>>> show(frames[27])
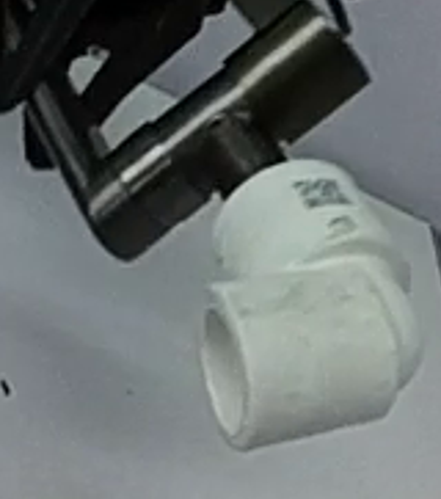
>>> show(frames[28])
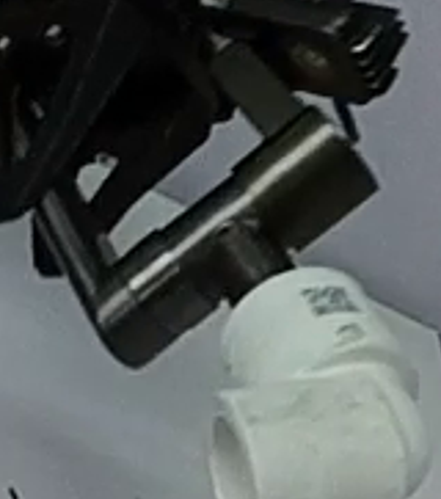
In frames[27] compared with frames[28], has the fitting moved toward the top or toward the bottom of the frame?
toward the top
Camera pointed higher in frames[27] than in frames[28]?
no
